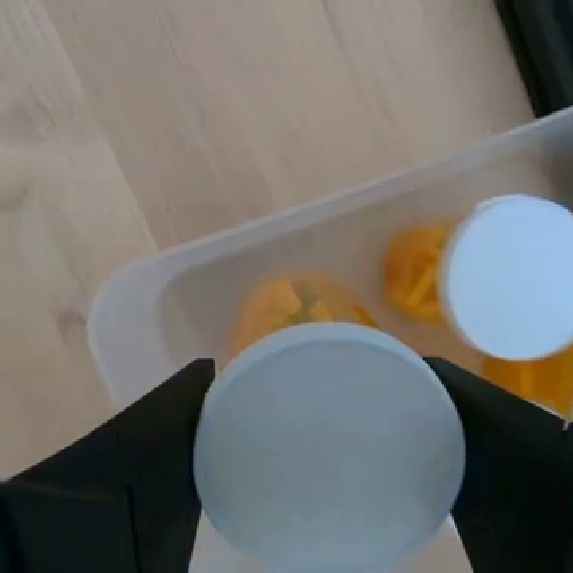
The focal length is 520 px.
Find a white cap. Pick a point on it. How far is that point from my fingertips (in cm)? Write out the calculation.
Where the fingertips would meet: at (314, 377), depth ≈ 10.9 cm
White cap: at (328, 463), depth ≈ 8.2 cm
Forward = object depth - fingertip depth = 8.2 - 10.9 = -2.7 cm
Right of the fingertips ≈ 0.0 cm
Down from the fingertips ≈ 0.9 cm
Straight-line distance = sqrt(forward^2 + right^2 + down^2) = sqrt((-2.7)^2 + 0.0^2 + 0.9^2) = 2.8 cm
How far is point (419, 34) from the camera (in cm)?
19.7
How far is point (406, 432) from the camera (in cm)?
8.2
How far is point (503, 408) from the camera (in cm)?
7.8
